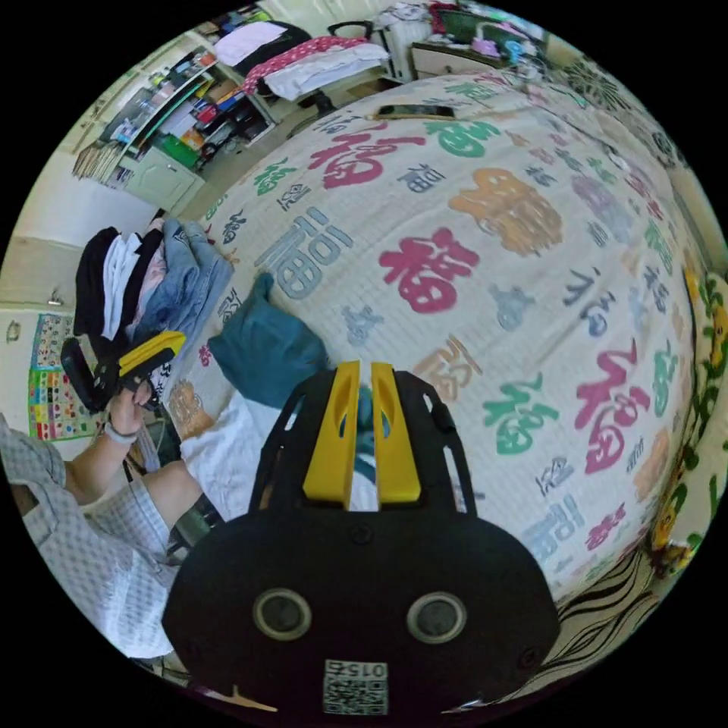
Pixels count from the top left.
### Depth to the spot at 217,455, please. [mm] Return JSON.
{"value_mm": 325}

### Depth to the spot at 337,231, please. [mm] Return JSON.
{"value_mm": 268}

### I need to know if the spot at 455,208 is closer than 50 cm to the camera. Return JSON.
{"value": true}

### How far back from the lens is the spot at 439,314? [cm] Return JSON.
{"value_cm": 24.0}

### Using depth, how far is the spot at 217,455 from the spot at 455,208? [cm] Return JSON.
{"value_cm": 56.2}

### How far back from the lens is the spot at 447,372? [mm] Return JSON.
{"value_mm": 239}

